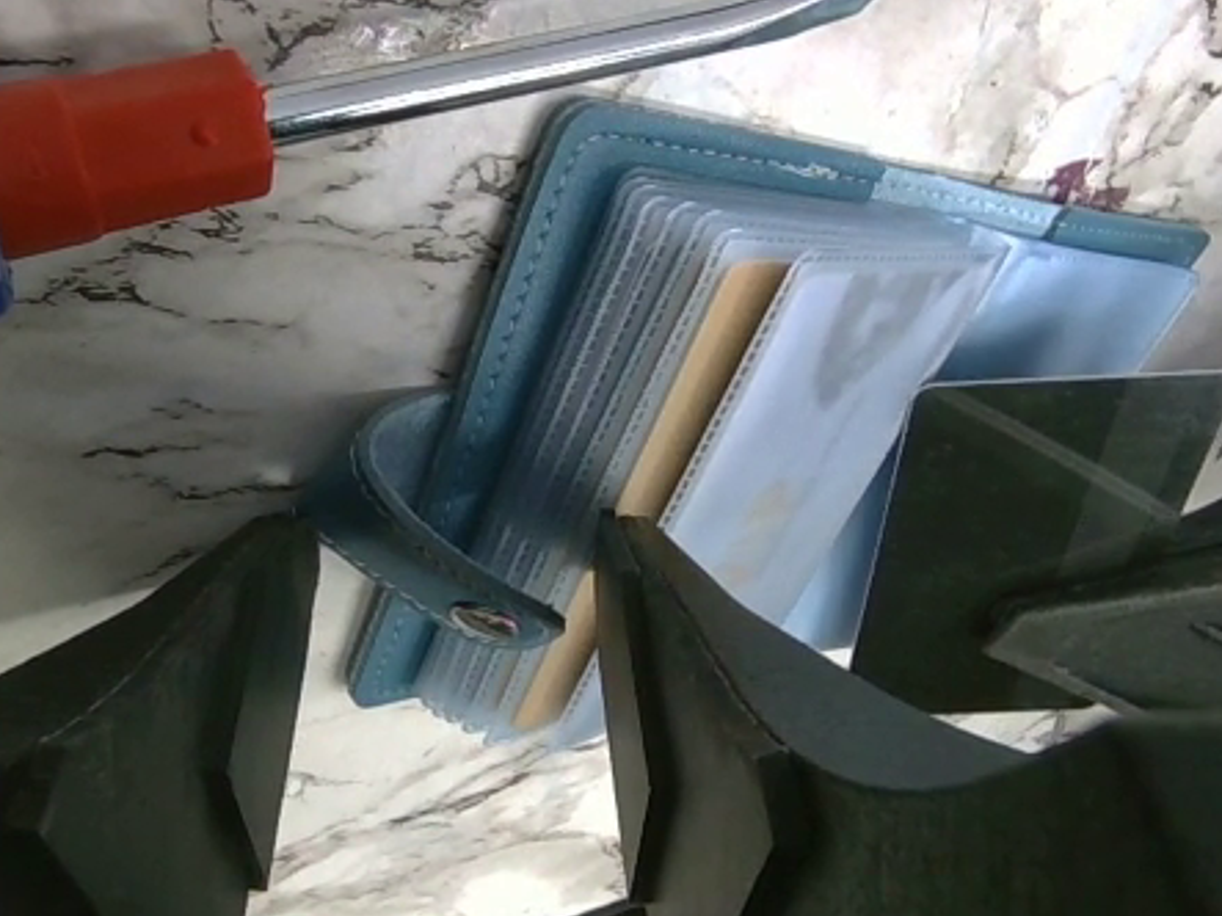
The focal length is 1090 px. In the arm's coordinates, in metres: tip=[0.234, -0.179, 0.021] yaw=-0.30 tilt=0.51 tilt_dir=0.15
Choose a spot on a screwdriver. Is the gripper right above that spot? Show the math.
Screwdriver: pixel (17, 183)
Going straight down, the gripper lands at: (448, 539)
Offset right in the image ≈ -0.041 m
Offset up in the image ≈ 0.067 m
Image right, in the arm's axes = (cos(yaw), sin(yaw)) = (cos(-0.30), sin(-0.30)) = (0.955, -0.296)
Image up, in the arm's axes = (-sin(yaw), cos(yaw)) = (0.296, 0.955)
Move = offset right × image right + offset up × image up = -0.041 × (0.955, -0.296) + 0.067 × (0.296, 0.955) = (-0.019, 0.076) m
Goal = tip + move = (0.234, -0.179) + (-0.019, 0.076) = (0.215, -0.103) m
Length of the move = √((-0.019)² + 0.076²) = 0.078 m
Lined up (within 0.02 m)? 0.078 ≥ 0.02, so no
